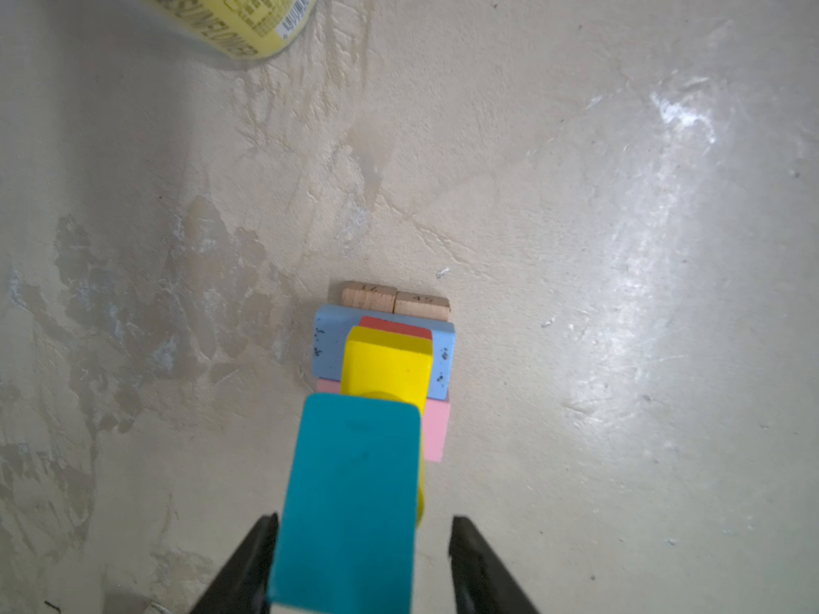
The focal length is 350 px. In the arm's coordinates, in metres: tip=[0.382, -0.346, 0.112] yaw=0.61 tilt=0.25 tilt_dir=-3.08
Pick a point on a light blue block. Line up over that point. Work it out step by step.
Light blue block: pixel (340, 572)
Spot straight below the gripper: (362, 507)
Error right in the picture: about 0.000 m
Error up in the picture: about 0.006 m, ignoring height (the point only appears below the landing spot because of the viewpoint)
Picture right, in the arm's axes = (cos(yaw), sin(yaw)) = (cos(0.61), sin(0.61)) = (0.820, 0.573)
Picture up, in the arm's axes = (-sin(yaw), cos(yaw)) = (-0.573, 0.820)
Move = error right * picture right + error up * picture up = 0.000 * (0.820, 0.573) + 0.006 * (-0.573, 0.820) = (-0.003, 0.005) m
New position = tip + move = (0.382, -0.346) + (-0.003, 0.005) = (0.379, -0.341) m
Length of the move = sqrt((-0.003)^2 + 0.005^2) = 0.006 m
Lined up already (within 0.02 m)? 0.006 < 0.02, so yes
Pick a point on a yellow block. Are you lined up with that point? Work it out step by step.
Yellow block: pixel (386, 359)
Spot straight below the gripper: (362, 507)
Error right in the picture: about 0.000 m
Error up in the picture: about 0.023 m
Picture right, in the arm's axes = (cos(yaw), sin(yaw)) = (cos(0.61), sin(0.61)) = (0.820, 0.573)
Picture up, in the arm's axes = (-sin(yaw), cos(yaw)) = (-0.573, 0.820)
Move = error right * picture right + error up * picture up = 0.000 * (0.820, 0.573) + 0.023 * (-0.573, 0.820) = (-0.013, 0.019) m
New position = tip + move = (0.382, -0.346) + (-0.013, 0.019) = (0.369, -0.327) m
Length of the move = sqrt((-0.013)^2 + 0.019^2) = 0.023 m
Lined up (within 0.02 m)? 0.023 >= 0.02, so no
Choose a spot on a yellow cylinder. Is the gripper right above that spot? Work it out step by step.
Yellow cylinder: pixel (250, 29)
Spot straight below the gripper: (362, 507)
Error right in the picture: about -0.059 m
Error up in the picture: about 0.127 m
Picture right, in the arm's axes = (cos(yaw), sin(yaw)) = (cos(0.61), sin(0.61)) = (0.820, 0.573)
Picture up, in the arm's axes = (-sin(yaw), cos(yaw)) = (-0.573, 0.820)
Move = error right * picture right + error up * picture up = -0.059 * (0.820, 0.573) + 0.127 * (-0.573, 0.820) = (-0.121, 0.070) m
New position = tip + move = (0.382, -0.346) + (-0.121, 0.070) = (0.261, -0.276) m
Length of the move = sqrt((-0.121)^2 + 0.070^2) = 0.140 m
Lined up (within 0.02 m)? 0.140 >= 0.02, so no
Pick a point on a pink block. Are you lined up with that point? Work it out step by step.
Pink block: pixel (438, 409)
Spot straight below the gripper: (362, 507)
Error right in the picture: about 0.019 m
Error up in the picture: about -0.011 m, ignoring height (the point only appears above the landing spot because of the viewpoint)
Picture right, in the arm's axes = (cos(yaw), sin(yaw)) = (cos(0.61), sin(0.61)) = (0.820, 0.573)
Picture up, in the arm's axes = (-sin(yaw), cos(yaw)) = (-0.573, 0.820)
Move = error right * picture right + error up * picture up = 0.019 * (0.820, 0.573) + (-0.011) * (-0.573, 0.820) = (0.022, 0.002) m
New position = tip + move = (0.382, -0.346) + (0.022, 0.002) = (0.404, -0.344) m
Length of the move = sqrt(0.022^2 + 0.002^2) = 0.022 m
Lined up (within 0.02 m)? 0.022 >= 0.02, so no
